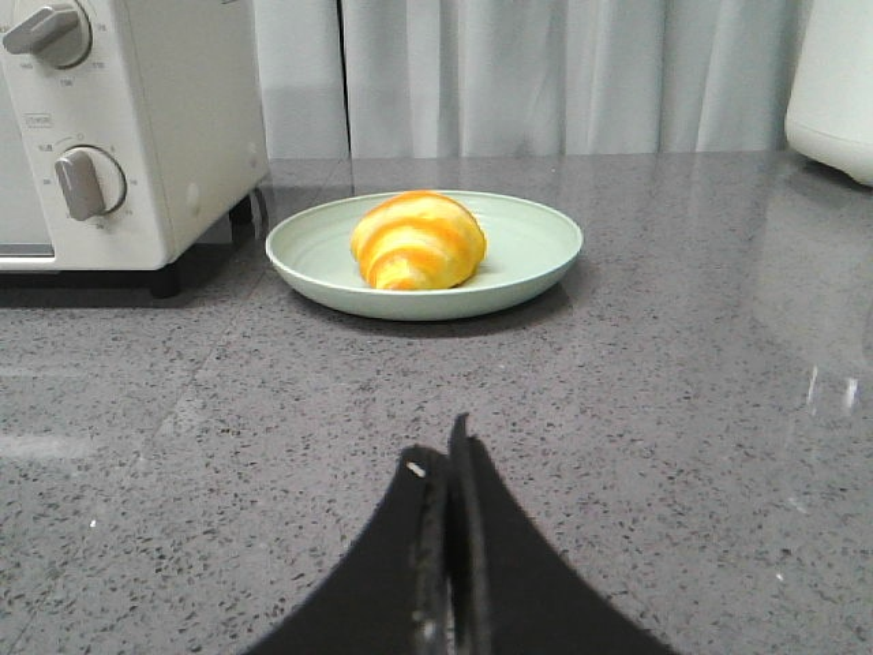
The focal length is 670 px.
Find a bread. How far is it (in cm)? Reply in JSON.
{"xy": [416, 242], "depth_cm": 37.7}
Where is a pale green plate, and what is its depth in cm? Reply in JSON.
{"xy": [535, 242], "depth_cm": 45.3}
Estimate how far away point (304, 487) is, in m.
0.249
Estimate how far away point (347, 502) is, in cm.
24.1
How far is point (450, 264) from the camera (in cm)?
38.5
